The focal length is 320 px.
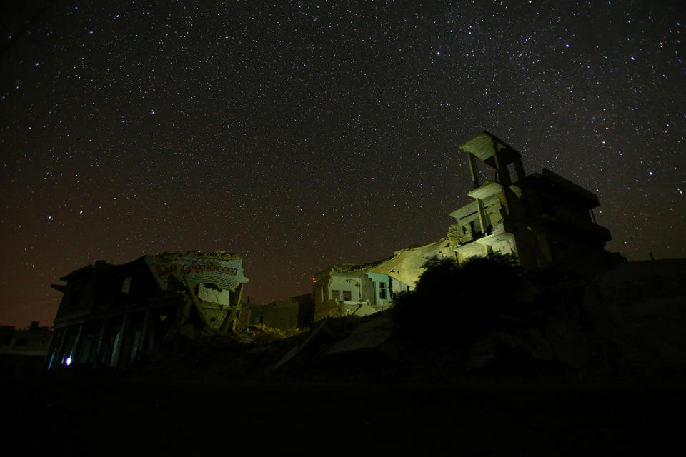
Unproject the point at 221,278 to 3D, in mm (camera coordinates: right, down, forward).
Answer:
(-10245, 4176, 26531)

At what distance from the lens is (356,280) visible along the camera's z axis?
31.8m

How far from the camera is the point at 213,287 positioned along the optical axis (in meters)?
26.2

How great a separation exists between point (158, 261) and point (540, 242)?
29.0 metres

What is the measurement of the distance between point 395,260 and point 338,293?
7914mm

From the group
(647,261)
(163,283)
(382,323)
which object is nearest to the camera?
(647,261)

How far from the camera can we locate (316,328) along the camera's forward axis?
12.4 metres

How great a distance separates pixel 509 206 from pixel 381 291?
1498 centimetres

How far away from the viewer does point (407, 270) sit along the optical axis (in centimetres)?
2562

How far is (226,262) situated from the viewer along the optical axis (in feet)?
89.4

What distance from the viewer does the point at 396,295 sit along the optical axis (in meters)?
11.9

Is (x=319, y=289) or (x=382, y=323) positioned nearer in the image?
(x=382, y=323)

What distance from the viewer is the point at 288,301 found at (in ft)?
121

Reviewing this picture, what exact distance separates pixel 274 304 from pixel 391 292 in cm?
1440

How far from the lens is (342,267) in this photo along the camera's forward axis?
30.1 m

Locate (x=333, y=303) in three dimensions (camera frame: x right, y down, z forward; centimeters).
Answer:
(-91, 703, 2970)

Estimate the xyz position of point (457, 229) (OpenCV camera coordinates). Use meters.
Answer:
(9.41, 0.09, 25.88)

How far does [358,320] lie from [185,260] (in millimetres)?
18000

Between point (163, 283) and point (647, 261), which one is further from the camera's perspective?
point (163, 283)

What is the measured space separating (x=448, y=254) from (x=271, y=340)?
14632 mm

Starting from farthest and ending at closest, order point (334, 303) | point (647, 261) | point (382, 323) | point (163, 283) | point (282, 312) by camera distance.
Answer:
point (282, 312) > point (334, 303) > point (163, 283) > point (382, 323) > point (647, 261)

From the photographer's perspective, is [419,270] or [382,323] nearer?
[382,323]

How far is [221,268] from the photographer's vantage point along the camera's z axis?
1056 inches
